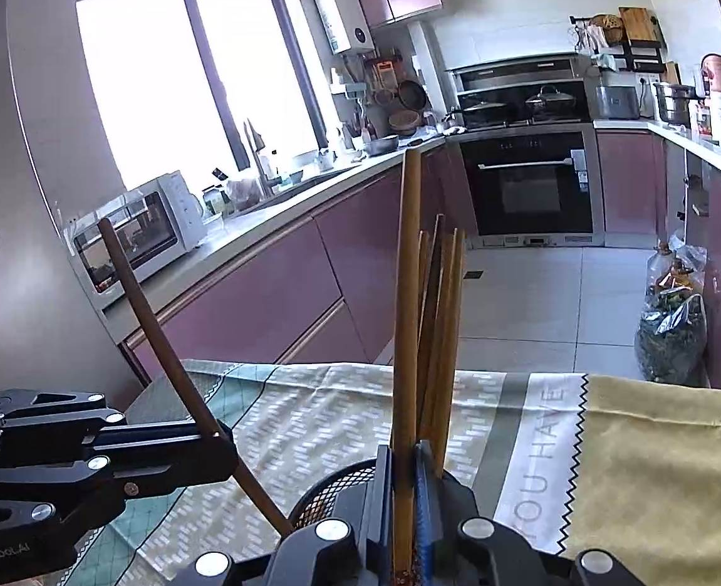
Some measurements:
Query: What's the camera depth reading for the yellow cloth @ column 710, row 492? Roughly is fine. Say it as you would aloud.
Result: fifteen centimetres
